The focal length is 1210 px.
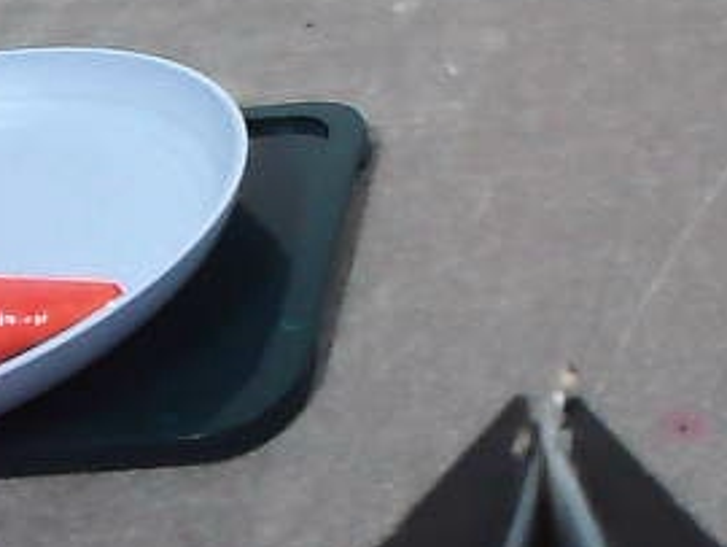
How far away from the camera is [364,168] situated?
405mm

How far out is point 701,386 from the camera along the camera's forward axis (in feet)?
0.974

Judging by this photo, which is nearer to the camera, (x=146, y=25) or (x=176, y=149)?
(x=176, y=149)

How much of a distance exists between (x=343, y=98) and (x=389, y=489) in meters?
0.195

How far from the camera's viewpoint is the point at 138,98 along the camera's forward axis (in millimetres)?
419

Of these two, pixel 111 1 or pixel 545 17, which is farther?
pixel 111 1

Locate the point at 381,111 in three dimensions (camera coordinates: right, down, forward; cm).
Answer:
(0.6, -5.8, 43.4)

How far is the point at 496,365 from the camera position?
31.7 centimetres

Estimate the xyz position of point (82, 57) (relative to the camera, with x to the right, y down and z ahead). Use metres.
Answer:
(-0.096, -0.075, 0.434)

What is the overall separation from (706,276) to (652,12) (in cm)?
16.8

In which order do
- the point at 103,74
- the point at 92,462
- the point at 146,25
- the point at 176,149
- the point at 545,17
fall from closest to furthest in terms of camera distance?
the point at 92,462 < the point at 176,149 < the point at 103,74 < the point at 545,17 < the point at 146,25

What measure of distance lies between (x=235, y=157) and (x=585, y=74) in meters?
0.141

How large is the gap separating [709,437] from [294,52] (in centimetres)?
26.1

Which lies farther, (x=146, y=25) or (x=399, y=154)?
(x=146, y=25)

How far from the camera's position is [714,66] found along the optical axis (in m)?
0.420

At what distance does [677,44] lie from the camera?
17.23 inches

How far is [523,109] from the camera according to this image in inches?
16.48

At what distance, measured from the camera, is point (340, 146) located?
1.328 ft

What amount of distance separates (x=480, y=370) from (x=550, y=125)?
122mm

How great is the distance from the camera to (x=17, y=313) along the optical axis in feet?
1.049

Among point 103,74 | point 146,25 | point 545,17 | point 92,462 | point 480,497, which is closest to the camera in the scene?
point 480,497

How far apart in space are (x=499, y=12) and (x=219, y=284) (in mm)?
190

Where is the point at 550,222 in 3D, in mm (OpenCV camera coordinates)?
(56, -15, 363)
